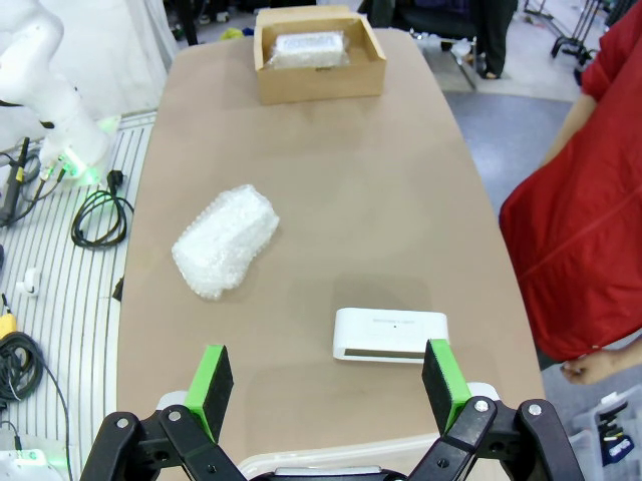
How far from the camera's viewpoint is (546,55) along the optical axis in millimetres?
2484

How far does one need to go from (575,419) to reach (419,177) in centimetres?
137.4

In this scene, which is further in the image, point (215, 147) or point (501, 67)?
point (501, 67)

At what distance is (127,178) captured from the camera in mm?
766

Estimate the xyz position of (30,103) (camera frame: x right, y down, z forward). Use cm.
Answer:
(-60.2, -30.0, 54.0)

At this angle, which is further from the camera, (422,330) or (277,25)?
(277,25)

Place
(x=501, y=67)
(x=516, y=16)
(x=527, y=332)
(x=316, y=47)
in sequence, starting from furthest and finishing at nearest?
1. (x=516, y=16)
2. (x=501, y=67)
3. (x=316, y=47)
4. (x=527, y=332)

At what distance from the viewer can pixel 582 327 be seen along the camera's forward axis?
1.675ft

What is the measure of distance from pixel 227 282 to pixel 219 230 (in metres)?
0.066

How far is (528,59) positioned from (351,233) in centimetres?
294.6

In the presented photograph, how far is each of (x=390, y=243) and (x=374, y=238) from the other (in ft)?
0.080

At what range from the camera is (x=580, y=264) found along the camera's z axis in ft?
1.589

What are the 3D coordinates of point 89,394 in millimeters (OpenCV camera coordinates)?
(-429, 270, 544)

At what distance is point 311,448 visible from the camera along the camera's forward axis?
40.4 cm

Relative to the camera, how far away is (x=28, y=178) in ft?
2.500

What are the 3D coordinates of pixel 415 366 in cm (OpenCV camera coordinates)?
(12.3, 15.4, 45.1)

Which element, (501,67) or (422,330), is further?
(501,67)

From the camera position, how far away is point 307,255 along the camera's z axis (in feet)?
1.728

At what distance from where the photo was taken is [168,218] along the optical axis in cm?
55.9

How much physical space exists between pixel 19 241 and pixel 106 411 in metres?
0.509

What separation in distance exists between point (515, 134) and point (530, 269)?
1736mm

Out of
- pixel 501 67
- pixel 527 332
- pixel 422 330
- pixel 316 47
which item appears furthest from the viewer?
pixel 501 67

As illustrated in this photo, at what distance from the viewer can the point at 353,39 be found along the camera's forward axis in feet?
2.443
